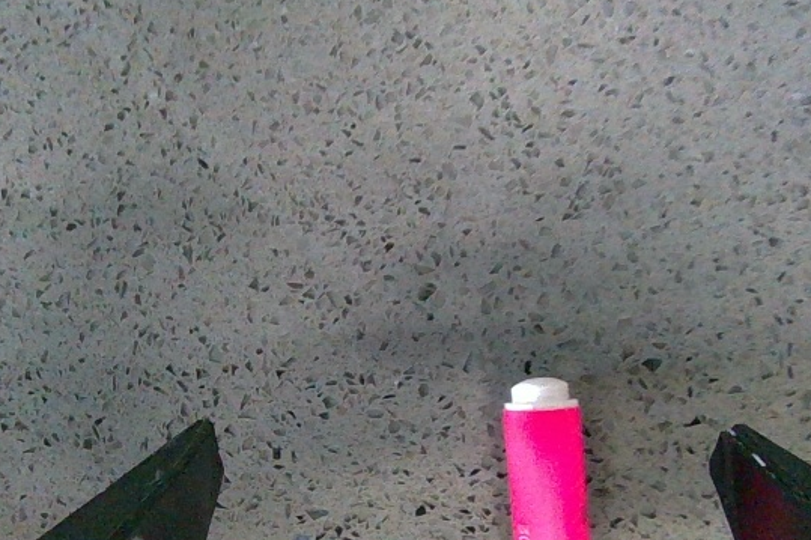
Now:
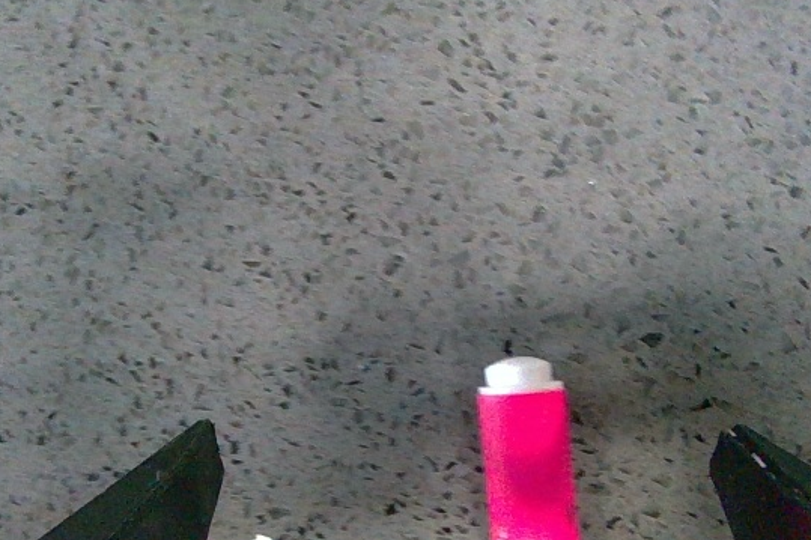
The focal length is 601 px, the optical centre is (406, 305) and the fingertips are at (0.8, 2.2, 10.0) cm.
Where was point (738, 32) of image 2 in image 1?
[728, 102]
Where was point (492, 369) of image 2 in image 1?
[517, 387]
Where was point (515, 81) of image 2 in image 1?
[538, 133]
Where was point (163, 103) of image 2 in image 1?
[212, 132]
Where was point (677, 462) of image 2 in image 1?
[671, 471]
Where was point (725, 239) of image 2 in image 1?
[715, 280]
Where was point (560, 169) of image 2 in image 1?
[576, 212]
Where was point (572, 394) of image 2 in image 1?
[583, 411]
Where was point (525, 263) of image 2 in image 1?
[544, 294]
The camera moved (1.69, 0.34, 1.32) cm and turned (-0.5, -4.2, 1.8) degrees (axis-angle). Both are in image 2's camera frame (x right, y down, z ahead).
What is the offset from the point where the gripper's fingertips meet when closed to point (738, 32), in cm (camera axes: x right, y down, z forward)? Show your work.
Match in image 1: (728, 102)
Lens distortion: small
Corrected for the turn = (728, 102) rotated by (0.5, 4.2, -1.8) degrees = (781, 76)
Parallax in y = 76 - 32 = 44 px
Pixels from centre = 76 - 305 = -229 px
Depth = (focal length * move down - pixels from centre * move ahead) / parallax = (601 * 0.34 - (-229) * 1.32) / 44 = (204.34 - (-302.28)) / 44 = 506.62 / 44 = 11.5 cm
Right of the camera = (x - centre x) * depth / focal length = (738 - 406) * 11.5 / 601 = 6.4 cm
Down from the camera = (y - centre y) * depth / focal length = (32 - 305) * 11.5 / 601 = -5.2 cm
Offset = (right, down, depth) - fingertips = (6.4, -5.2, 11.5) - (0.8, 2.2, 10.0) = (5.6, -7.4, 1.5) cm
Would the fingertips close on that exact spot? no
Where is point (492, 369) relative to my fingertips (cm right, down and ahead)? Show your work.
Match in image 1: (517, 387)
Lens distortion: small
Corrected for the turn = (517, 387) rotated by (0.5, 4.2, -1.8) degrees = (566, 379)
Parallax in x = 566 - 492 = 74 px
Pixels from centre = 566 - 406 = 160 px
Depth = (focal length * move right - pixels from centre * move ahead) / parallax = (601 * 1.69 - 160 * 1.32) / 74 = (1015.69 - 211.2) / 74 = 804.49 / 74 = 10.9 cm
Right of the camera = (x - centre x) * depth / focal length = (492 - 406) * 10.9 / 601 = 1.6 cm
Down from the camera = (y - centre y) * depth / focal length = (369 - 305) * 10.9 / 601 = 1.2 cm
Offset = (right, down, depth) - fingertips = (1.6, 1.2, 10.9) - (0.8, 2.2, 10.0) = (0.8, -1.0, 0.9) cm
Would the fingertips close on that exact spot? maybe
